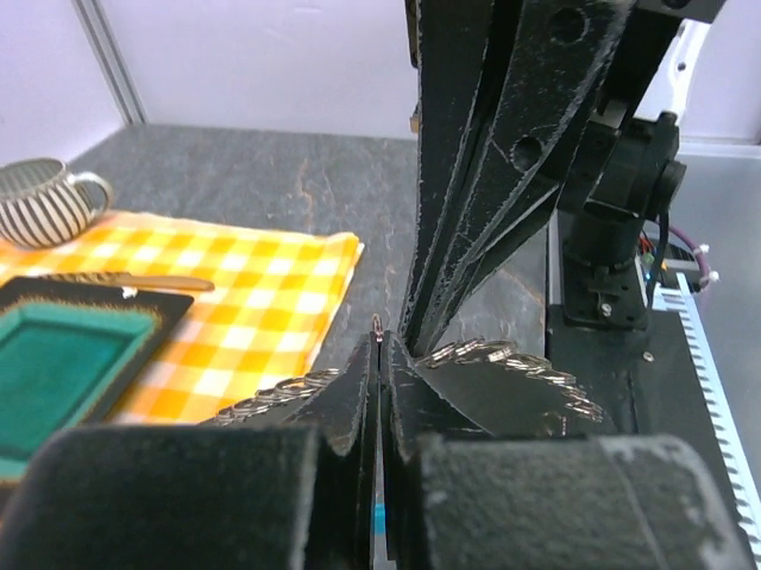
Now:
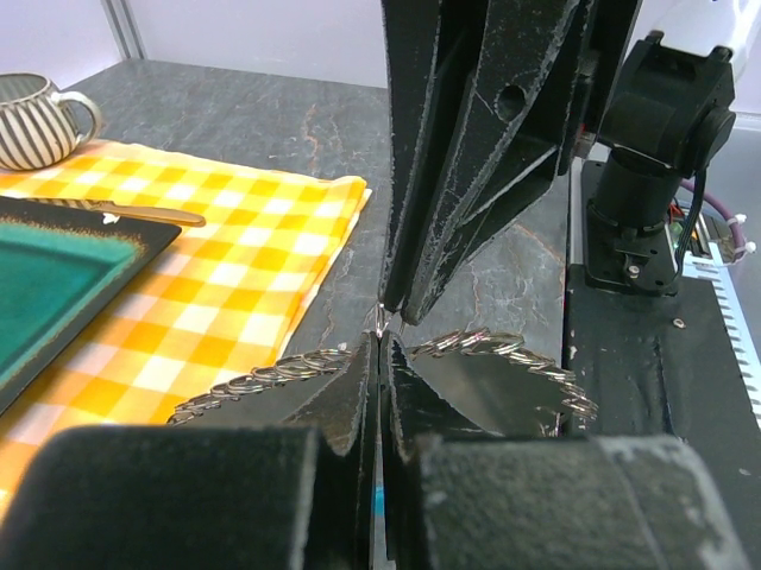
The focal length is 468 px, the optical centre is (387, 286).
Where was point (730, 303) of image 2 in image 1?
[696, 333]
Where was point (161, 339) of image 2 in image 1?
[183, 404]
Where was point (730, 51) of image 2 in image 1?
[674, 115]
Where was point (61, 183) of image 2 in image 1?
[80, 257]
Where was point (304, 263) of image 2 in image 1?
[307, 320]
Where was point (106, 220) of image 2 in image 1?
[125, 294]
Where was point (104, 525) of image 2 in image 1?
on the gripper
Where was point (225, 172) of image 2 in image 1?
[228, 236]
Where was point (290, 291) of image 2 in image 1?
[296, 350]
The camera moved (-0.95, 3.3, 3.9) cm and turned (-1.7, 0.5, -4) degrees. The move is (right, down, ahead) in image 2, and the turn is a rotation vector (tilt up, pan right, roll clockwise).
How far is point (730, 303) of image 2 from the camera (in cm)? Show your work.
Match in image 1: (696, 333)
Lens distortion: small
Without the rotation = (696, 333) rotated by (1.7, -0.5, 4) degrees = (686, 340)
Shift in x = 686 - 730 = -44 px
Pixels from centre = 686 - 387 = 299 px
Depth = (focal length * move right - pixels from centre * move ahead) / shift = (468 * (-0.95) - 299 * 3.9) / (-44) = (-444.6 - 1166.1) / (-44) = -1610.7 / (-44) = 36.6 cm
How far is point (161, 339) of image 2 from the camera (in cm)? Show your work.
Match in image 1: (183, 404)
Lens distortion: small
Without the rotation = (183, 404) rotated by (1.7, -0.5, 4) degrees = (172, 375)
Shift in y = 375 - 339 = 36 px
Pixels from centre = 375 - 286 = 89 px
Depth = (focal length * move down - pixels from centre * move ahead) / shift = (468 * 3.3 - 89 * 3.9) / 36 = (1544.4 - 347.1) / 36 = 1197.3 / 36 = 33.3 cm
